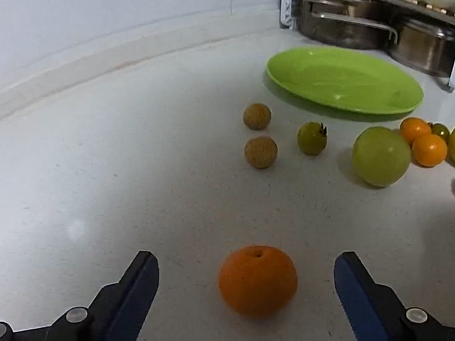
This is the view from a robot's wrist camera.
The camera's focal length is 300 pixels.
(1) Suppose a robot must pull the green plate at pixel (335,78), not push it, so it ends up further off-centre in the image. Which side of the green plate at pixel (335,78) should the gripper hold, right or left?
Solution: right
(2) If the green plate at pixel (335,78) were pushed sideways toward the image's middle, would it go left or right?
Solution: left
